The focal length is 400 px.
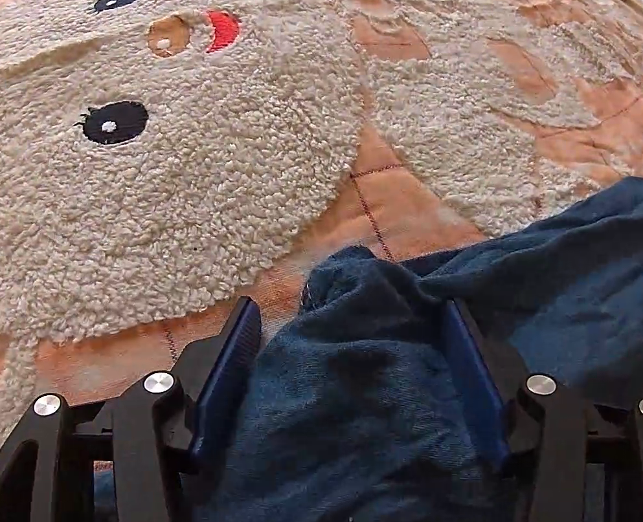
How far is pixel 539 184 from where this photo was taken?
169 millimetres

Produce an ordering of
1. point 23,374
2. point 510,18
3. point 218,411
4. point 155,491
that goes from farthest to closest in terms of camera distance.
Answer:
point 510,18, point 23,374, point 218,411, point 155,491

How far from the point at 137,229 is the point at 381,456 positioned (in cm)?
10.7

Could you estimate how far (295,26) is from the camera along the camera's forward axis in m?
0.187

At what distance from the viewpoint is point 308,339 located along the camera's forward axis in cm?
10.6

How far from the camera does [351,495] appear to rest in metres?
0.086

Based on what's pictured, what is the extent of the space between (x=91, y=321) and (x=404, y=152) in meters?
0.138

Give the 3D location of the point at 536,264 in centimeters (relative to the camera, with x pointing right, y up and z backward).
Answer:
(7.3, -0.3, -12.3)

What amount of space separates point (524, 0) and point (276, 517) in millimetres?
377

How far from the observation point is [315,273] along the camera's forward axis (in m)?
0.124

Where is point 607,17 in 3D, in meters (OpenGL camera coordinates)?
(0.307, 0.253, -0.285)

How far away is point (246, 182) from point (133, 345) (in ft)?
0.233

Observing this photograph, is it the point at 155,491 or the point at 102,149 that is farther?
the point at 102,149

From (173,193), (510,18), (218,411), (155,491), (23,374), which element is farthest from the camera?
(510,18)

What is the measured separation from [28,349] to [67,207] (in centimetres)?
5.6

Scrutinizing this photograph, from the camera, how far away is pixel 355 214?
0.484 feet

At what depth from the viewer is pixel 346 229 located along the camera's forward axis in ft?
0.474

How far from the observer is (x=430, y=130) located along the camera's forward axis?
17.0cm

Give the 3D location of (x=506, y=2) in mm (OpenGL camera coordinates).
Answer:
(149, 206, -247)

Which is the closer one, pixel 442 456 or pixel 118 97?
pixel 442 456

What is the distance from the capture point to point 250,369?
4.22 inches

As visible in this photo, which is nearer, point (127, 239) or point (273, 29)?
point (127, 239)

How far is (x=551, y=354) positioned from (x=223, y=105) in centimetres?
15.7
